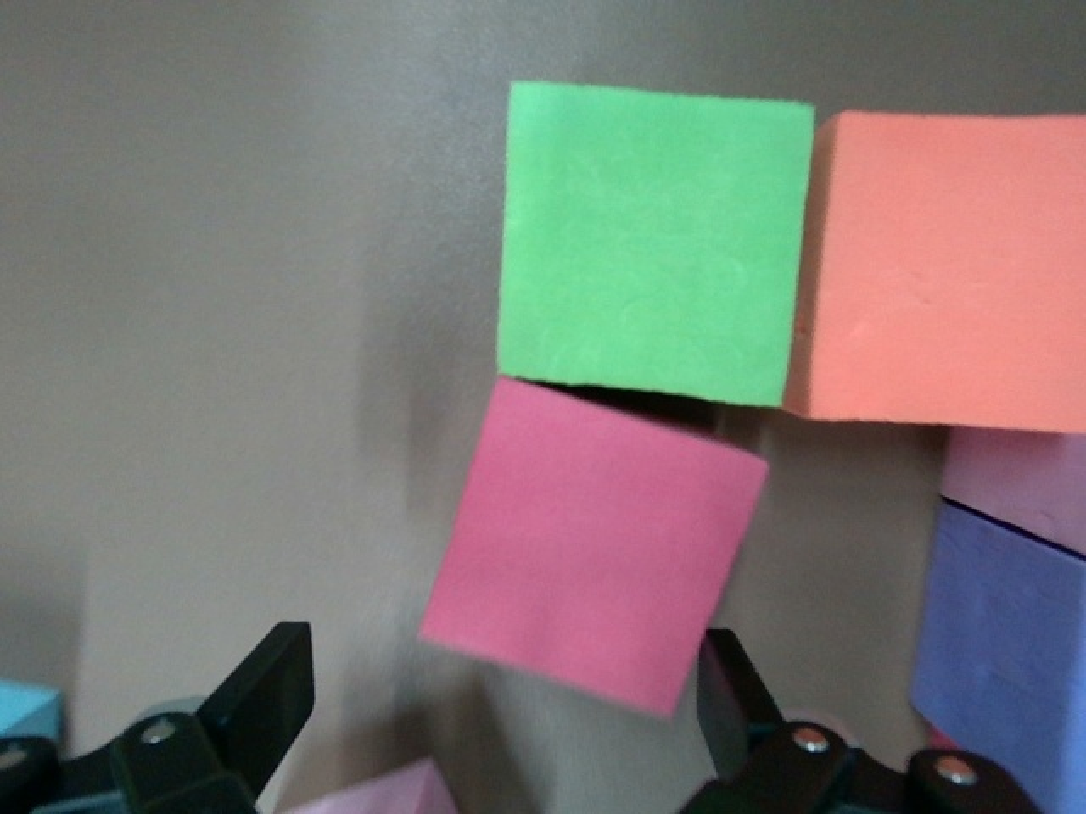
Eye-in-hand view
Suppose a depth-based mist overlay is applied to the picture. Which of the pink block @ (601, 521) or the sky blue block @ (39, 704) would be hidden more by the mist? the sky blue block
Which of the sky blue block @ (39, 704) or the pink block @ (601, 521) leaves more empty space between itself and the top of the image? the sky blue block
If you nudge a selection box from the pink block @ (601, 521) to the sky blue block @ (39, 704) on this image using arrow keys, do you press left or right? left
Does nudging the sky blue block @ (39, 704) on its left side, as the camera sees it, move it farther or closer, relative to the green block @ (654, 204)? closer
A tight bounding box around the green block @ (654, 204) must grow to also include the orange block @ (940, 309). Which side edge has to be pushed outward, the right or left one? right
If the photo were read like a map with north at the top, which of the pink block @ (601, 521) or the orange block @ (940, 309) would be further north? the orange block
